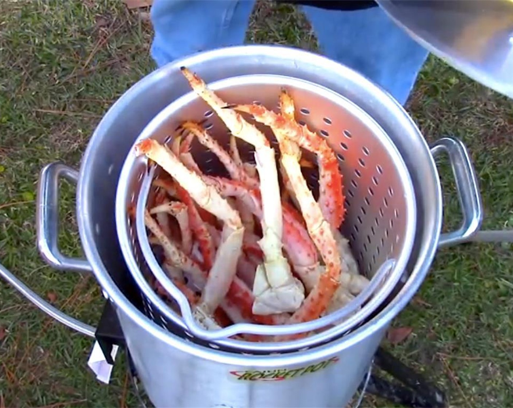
(1) Who's farther from the camera here, the white paper scrap or the pot rim?
Solution: white paper scrap
(2) Does a 6 inches opening suffice to grasp the pot rim across its width? Reply YES or NO.
Solution: NO
(3) Tell me how wide the white paper scrap is. Report lengths in inches. Just the number.
Solution: 1.3
(4) Quick one: depth of the king crab leg @ (x=275, y=263) in inches? Just the number.
Solution: 39.9
